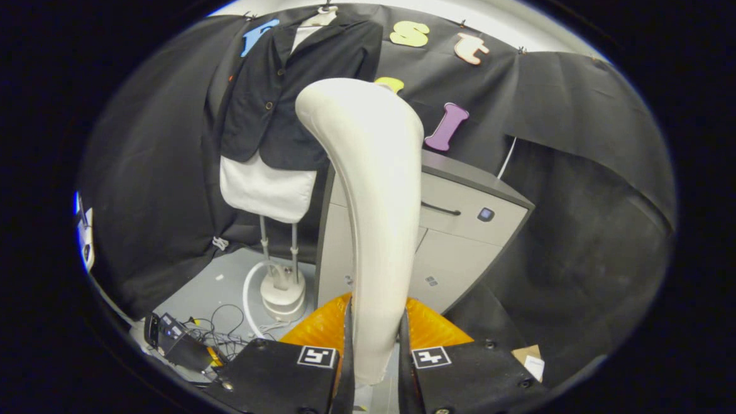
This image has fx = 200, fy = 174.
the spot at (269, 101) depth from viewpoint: 17 inches
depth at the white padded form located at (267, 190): 21 inches
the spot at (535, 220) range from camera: 25 inches
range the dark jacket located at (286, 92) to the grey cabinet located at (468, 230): 26 inches
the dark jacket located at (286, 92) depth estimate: 17 inches
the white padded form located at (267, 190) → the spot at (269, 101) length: 12 inches
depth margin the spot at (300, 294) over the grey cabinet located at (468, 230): 11 inches
